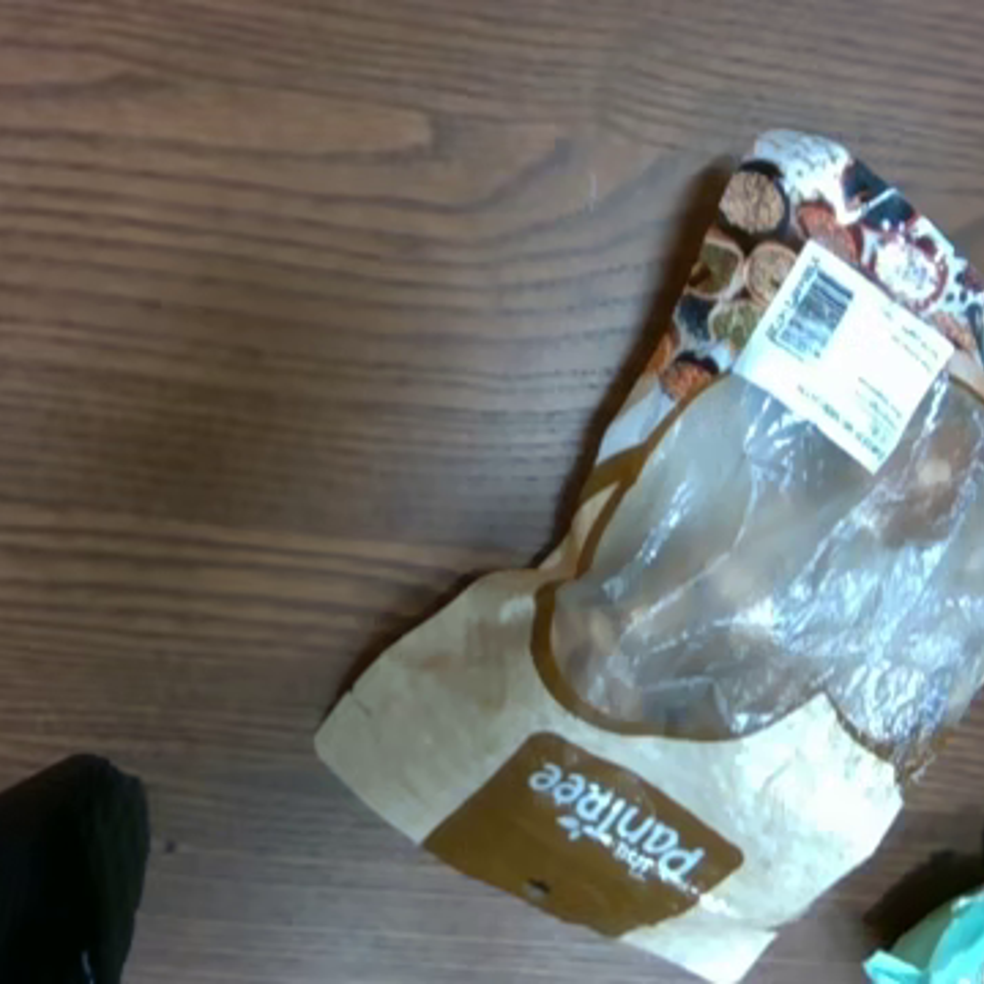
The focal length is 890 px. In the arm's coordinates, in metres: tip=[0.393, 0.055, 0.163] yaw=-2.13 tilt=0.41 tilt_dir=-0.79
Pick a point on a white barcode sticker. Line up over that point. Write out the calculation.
White barcode sticker: at (843, 356)
Where the gripper would land: (499, 587)
Gap right in the picture: about 0.084 m
Gap up in the picture: about 0.062 m
Picture right, in the arm's axes = (cos(yaw), sin(yaw)) = (cos(-2.13), sin(-2.13)) = (-0.531, -0.848)
Picture up, in the arm's axes = (-sin(yaw), cos(yaw)) = (0.848, -0.531)
Move = gap right * picture right + gap up * picture up = 0.084 * (-0.531, -0.848) + 0.062 * (0.848, -0.531) = (0.008, -0.104) m
Goal = tip + move = (0.393, 0.055) + (0.008, -0.104) = (0.401, -0.049) m
Length of the move = sqrt(0.008^2 + (-0.104)^2) = 0.104 m
Already lined up (within 0.02 m)? 0.104 >= 0.02, so no
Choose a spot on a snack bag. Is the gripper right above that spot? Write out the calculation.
Snack bag: at (643, 733)
Where the gripper would land: (499, 587)
Gap right in the picture: about 0.035 m
Gap up in the picture: about -0.033 m
Picture right, in the arm's axes = (cos(yaw), sin(yaw)) = (cos(-2.13), sin(-2.13)) = (-0.531, -0.848)
Picture up, in the arm's axes = (-sin(yaw), cos(yaw)) = (0.848, -0.531)
Move = gap right * picture right + gap up * picture up = 0.035 * (-0.531, -0.848) + (-0.033) * (0.848, -0.531) = (-0.047, -0.012) m
Goal = tip + move = (0.393, 0.055) + (-0.047, -0.012) = (0.346, 0.043) m
Length of the move = sqrt((-0.047)^2 + (-0.012)^2) = 0.049 m
Lined up (within 0.02 m)? 0.049 >= 0.02, so no
